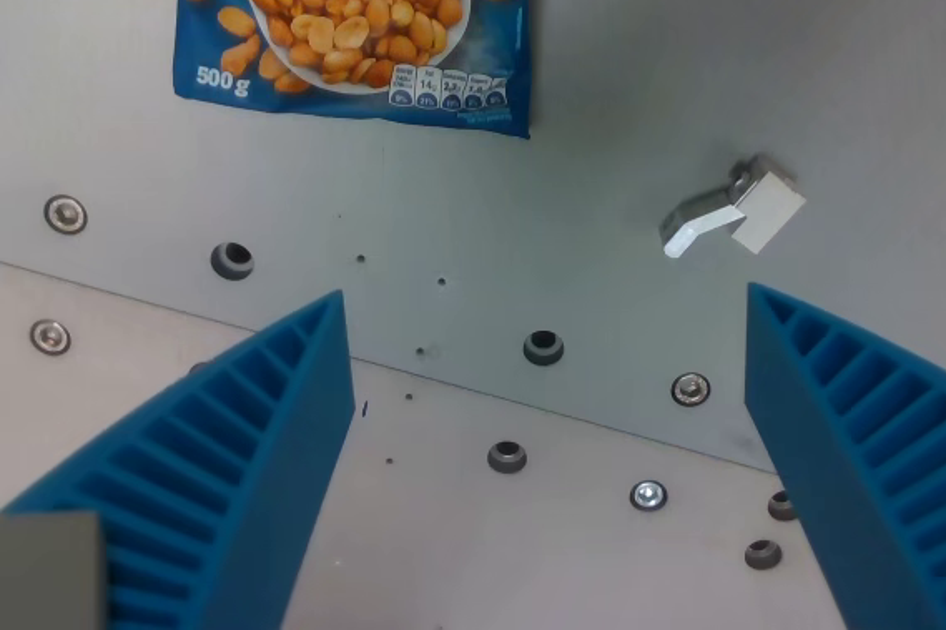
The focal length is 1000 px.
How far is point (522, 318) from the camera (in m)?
0.435
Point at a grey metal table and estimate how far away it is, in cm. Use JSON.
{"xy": [867, 32], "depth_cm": 39.1}
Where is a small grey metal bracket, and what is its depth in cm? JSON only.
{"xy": [735, 215], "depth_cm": 39.8}
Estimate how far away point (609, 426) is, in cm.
45.6
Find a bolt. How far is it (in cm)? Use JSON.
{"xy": [65, 211], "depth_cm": 42.0}
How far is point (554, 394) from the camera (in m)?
0.449
